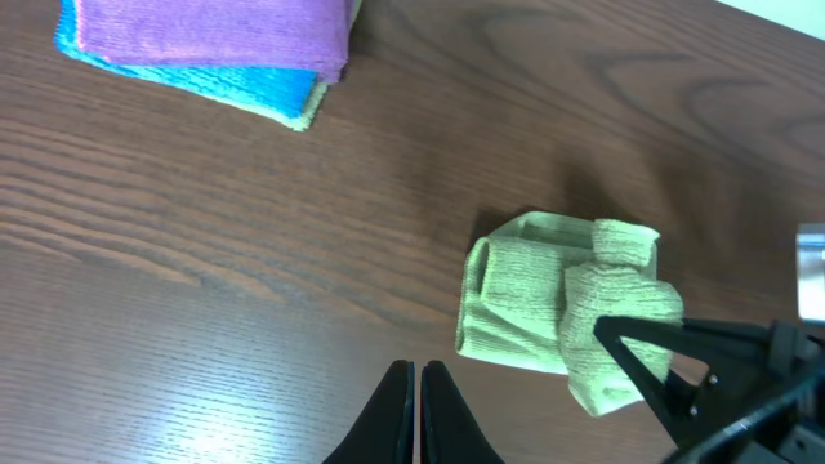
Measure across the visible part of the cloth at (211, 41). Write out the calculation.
Real span ≈ 14.1 cm
Edges: (77, 41), (347, 41)
Span in pixels = 347 - 77 = 270 px
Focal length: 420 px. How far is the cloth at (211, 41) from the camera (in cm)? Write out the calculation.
Distance = focal length · real span / span in pixels = 420 · 14.1 / 270 = 21.9 cm
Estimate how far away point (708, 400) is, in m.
0.206
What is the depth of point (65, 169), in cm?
27.6
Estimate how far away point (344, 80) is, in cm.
31.7
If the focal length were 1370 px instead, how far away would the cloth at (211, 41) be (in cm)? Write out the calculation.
Distance = focal length · real span / span in pixels = 1370 · 14.1 / 270 = 71.5 cm
